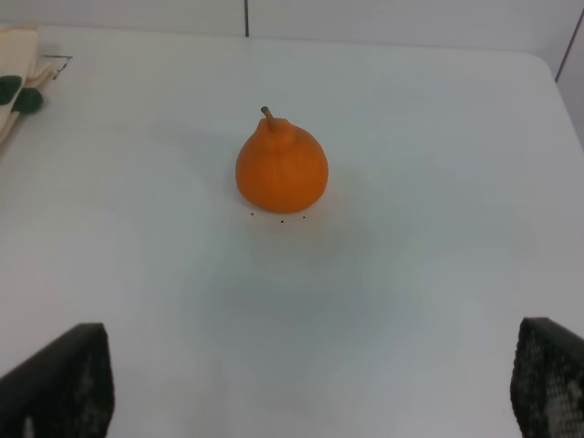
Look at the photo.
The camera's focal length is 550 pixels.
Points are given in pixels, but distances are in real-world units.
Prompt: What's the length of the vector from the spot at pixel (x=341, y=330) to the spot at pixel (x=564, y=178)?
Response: 280 millimetres

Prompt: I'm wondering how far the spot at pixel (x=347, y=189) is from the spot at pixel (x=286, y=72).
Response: 201 millimetres

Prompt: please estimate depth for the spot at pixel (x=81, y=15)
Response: 709 millimetres

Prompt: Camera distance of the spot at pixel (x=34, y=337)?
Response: 417 millimetres

